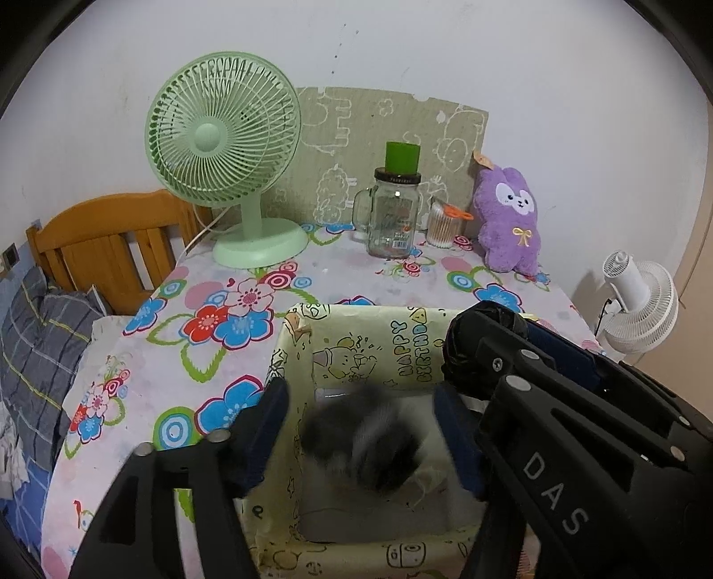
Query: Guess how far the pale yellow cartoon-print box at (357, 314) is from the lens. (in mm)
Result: Roughly 183 millimeters.
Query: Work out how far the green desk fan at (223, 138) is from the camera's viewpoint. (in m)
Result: The camera is 0.239 meters from the green desk fan at (223, 138).
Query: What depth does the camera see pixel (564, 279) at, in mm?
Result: 629 millimeters from the camera.
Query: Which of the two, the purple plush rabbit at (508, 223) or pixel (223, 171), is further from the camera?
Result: The purple plush rabbit at (508, 223) is the farther one.
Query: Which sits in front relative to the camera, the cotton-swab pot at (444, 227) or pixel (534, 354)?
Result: Closer: pixel (534, 354)
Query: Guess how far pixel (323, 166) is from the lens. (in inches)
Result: The camera is 18.7 inches from pixel (323, 166).
